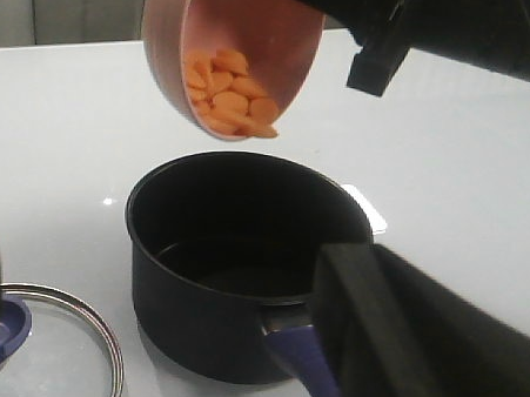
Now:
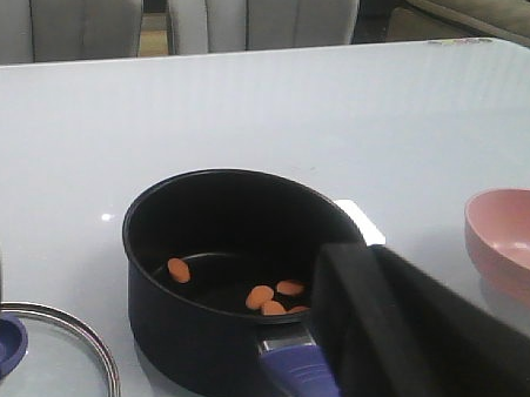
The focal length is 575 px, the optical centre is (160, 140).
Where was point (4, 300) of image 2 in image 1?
[7, 281]
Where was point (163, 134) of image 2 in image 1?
[166, 117]
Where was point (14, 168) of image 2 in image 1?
[17, 151]
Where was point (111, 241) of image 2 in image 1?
[114, 223]
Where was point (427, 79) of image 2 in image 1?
[432, 62]
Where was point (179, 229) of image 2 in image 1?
[182, 212]
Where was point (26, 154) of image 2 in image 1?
[28, 137]
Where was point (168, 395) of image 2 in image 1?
[171, 376]
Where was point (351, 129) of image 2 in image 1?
[356, 112]
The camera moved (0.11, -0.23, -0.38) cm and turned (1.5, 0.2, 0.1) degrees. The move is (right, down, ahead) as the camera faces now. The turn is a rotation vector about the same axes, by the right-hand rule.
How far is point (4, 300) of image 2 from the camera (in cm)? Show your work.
Match in image 1: (7, 281)
Lens distortion: small
Corrected for the turn = (7, 281) rotated by (-1.5, -0.2, -0.1) degrees = (4, 297)
Parallax in y = 297 - 300 = -3 px, too small to triangulate
Depth ~ 46.5 cm
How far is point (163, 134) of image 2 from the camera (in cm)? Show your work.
Match in image 1: (166, 117)
Lens distortion: small
Corrected for the turn = (166, 117) rotated by (-1.5, -0.2, -0.1) degrees = (164, 132)
Parallax in y = 132 - 134 = -2 px, too small to triangulate
Depth ~ 72.5 cm
